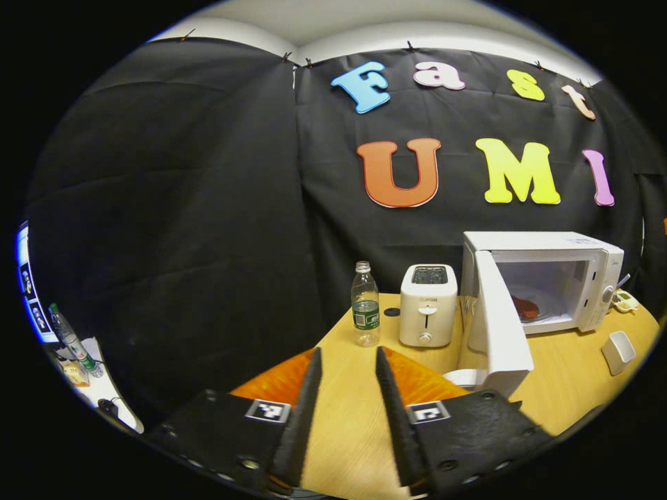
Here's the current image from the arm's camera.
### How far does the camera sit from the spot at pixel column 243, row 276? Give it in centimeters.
approximately 67.6 centimeters

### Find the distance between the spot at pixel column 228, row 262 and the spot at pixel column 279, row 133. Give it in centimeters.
approximately 54.1 centimeters

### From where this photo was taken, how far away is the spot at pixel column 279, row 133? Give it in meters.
approximately 0.693 meters

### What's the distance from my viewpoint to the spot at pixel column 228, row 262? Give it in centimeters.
approximately 64.4 centimeters

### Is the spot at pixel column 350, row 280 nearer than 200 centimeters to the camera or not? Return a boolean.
true

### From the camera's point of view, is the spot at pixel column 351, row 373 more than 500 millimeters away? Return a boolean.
false

